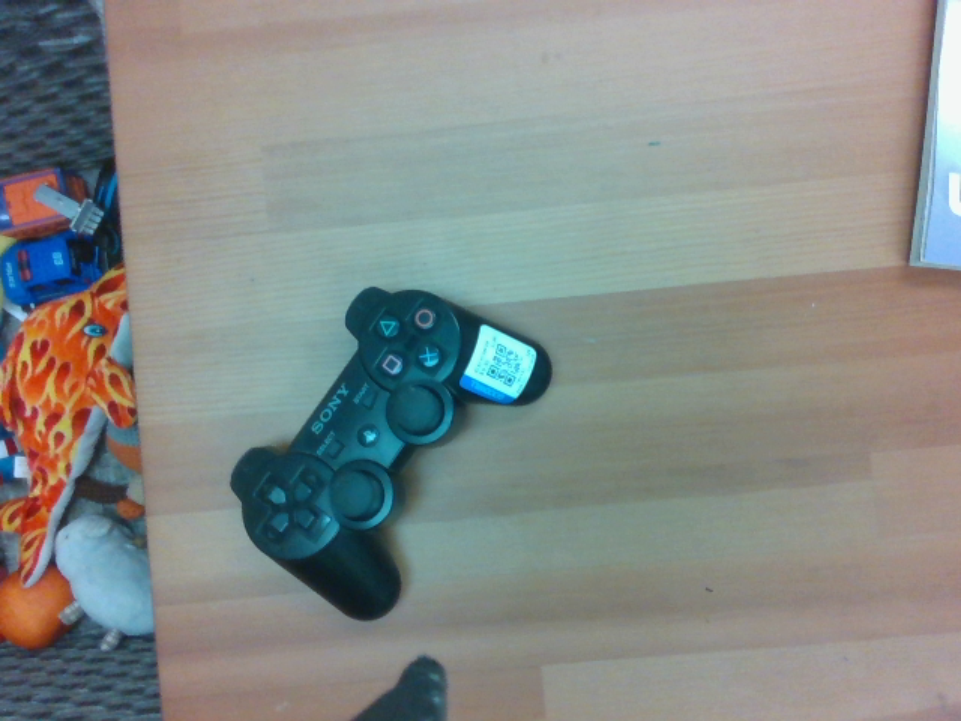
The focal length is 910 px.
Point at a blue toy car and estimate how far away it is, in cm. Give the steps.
Pixel: (54, 266)
Endpoints: (46, 237), (58, 296)
Span in the image = √((58 − 46)² + (296 − 237)²) = 60 px
Real span ≈ 5.6 cm
Depth = focal length × real span ÷ span in the image = 910 × 5.6 ÷ 60 = 84.9 cm
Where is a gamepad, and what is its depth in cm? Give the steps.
Pixel: (428, 356)
Endpoints: (289, 571), (471, 313)
Span in the image = √((471 − 289)² + (571 − 313)²) = 316 px
Real span ≈ 13.2 cm
Depth = focal length × real span ÷ span in the image = 910 × 13.2 ÷ 316 = 38.0 cm
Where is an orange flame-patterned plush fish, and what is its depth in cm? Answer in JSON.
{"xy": [65, 371], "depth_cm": 83.3}
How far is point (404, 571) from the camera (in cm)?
41.8
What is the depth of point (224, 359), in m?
0.433
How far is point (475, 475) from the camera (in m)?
0.420
